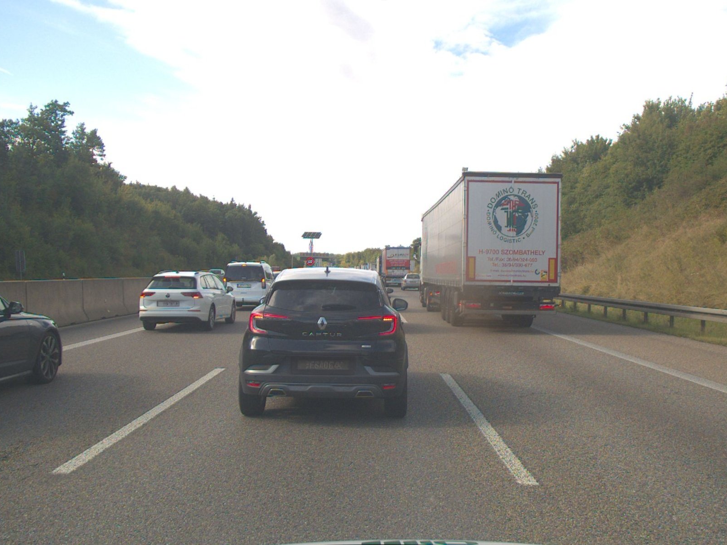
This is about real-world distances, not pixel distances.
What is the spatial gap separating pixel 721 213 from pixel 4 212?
188ft

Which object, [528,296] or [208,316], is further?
[528,296]

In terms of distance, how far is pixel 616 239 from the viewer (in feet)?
153

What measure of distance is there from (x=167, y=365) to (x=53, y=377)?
215 centimetres

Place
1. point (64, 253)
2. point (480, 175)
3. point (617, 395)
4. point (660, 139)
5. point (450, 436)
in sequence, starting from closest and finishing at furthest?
point (450, 436)
point (617, 395)
point (480, 175)
point (660, 139)
point (64, 253)

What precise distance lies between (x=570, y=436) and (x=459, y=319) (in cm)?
1169

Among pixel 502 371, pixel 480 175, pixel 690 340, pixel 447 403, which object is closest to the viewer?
pixel 447 403

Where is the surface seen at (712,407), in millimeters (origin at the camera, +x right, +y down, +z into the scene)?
(4128, 1525, 8580)

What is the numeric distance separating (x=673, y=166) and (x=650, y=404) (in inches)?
1646

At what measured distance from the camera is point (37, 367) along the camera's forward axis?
9.57m

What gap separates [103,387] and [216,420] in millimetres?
2864

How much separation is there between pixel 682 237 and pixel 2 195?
5481 cm

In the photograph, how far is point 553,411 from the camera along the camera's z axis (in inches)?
325

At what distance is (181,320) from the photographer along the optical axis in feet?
59.2

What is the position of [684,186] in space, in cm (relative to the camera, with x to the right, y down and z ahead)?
(1992, -506, 4498)

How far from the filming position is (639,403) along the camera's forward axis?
8.73 metres

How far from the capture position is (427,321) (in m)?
23.4

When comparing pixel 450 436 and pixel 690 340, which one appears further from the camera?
pixel 690 340

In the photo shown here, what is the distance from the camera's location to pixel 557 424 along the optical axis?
7.53 metres

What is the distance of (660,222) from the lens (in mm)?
40439

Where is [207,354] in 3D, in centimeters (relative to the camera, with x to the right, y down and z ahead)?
(-290, 145, 1377)

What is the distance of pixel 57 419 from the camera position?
7.69 m

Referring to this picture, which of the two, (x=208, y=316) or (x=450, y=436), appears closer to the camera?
(x=450, y=436)
